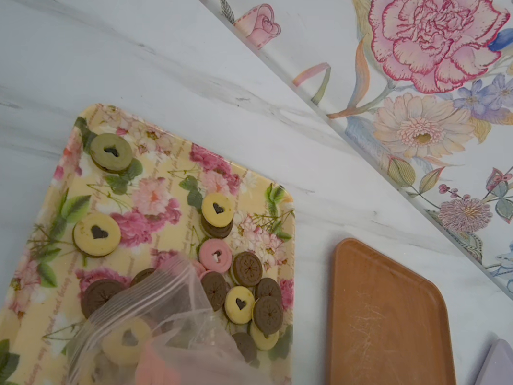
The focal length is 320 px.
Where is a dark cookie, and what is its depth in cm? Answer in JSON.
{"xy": [245, 263], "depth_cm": 29.1}
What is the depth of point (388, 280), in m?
0.42
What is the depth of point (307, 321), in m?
0.33
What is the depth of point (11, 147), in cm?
22.6
